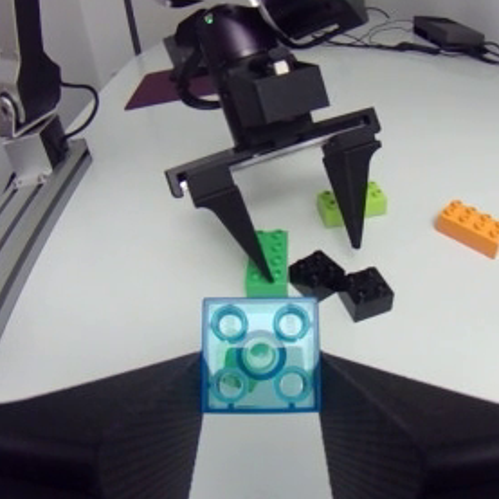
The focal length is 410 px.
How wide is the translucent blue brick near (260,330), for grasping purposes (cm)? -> Just about 3.0 cm.
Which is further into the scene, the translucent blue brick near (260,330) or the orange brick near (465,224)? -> The more distant is the orange brick.
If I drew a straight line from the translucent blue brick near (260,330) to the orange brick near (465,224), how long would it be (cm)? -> Close to 29.2 cm.
